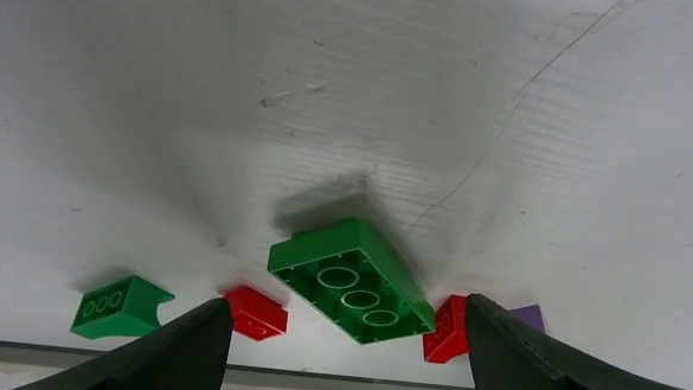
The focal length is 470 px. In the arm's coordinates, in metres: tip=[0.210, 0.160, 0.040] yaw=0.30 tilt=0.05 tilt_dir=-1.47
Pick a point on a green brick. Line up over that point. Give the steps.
Green brick: at (341, 266)
Going straight down, the gripper lands at: (347, 289)
Error right in the picture ~ -0.001 m
Error up in the picture ~ 0.013 m
Picture right, in the arm's axes = (cos(yaw), sin(yaw)) = (cos(0.30), sin(0.30)) = (0.955, 0.296)
Picture up, in the arm's axes = (-sin(yaw), cos(yaw)) = (-0.296, 0.955)
Move = error right * picture right + error up * picture up = -0.001 * (0.955, 0.296) + 0.013 * (-0.296, 0.955) = (-0.005, 0.012) m
Goal = tip + move = (0.210, 0.160) + (-0.005, 0.012) = (0.205, 0.172) m
Distance to move = sqrt((-0.005)**2 + 0.012**2) = 0.013 m
Lined up to begin with (within 0.02 m)? 0.013 < 0.02, so yes
